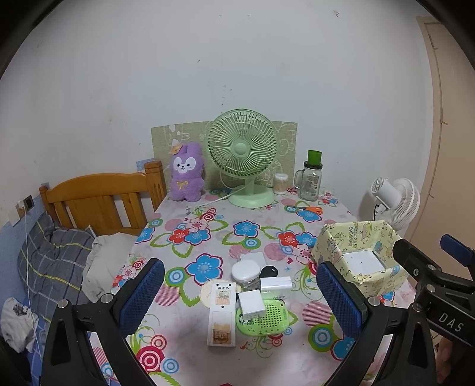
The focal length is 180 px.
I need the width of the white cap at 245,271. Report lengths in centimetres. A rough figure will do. About 5 centimetres.
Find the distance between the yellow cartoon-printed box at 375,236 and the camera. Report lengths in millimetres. About 368 millimetres.
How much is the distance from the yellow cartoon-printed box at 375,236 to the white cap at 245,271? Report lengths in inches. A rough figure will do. About 13 inches.
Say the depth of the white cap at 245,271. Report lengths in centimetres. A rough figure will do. About 32 centimetres.
